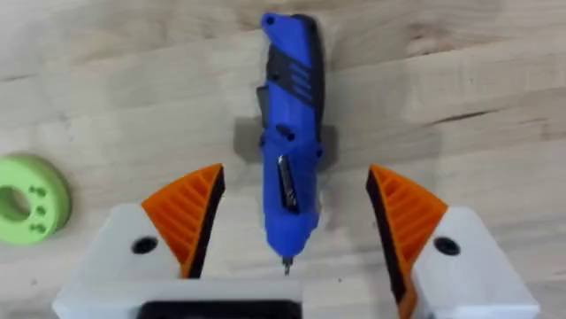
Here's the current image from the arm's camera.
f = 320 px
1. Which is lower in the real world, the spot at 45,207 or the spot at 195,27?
the spot at 195,27
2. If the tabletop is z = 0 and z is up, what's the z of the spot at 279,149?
3.9 cm
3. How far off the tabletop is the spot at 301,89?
3.6 cm
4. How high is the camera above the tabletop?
29.4 cm
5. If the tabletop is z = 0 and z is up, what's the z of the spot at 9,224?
2.1 cm
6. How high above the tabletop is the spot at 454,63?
0.0 cm
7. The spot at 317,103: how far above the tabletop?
3.2 cm
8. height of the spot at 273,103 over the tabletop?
3.5 cm
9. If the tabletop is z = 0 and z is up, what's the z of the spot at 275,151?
3.8 cm
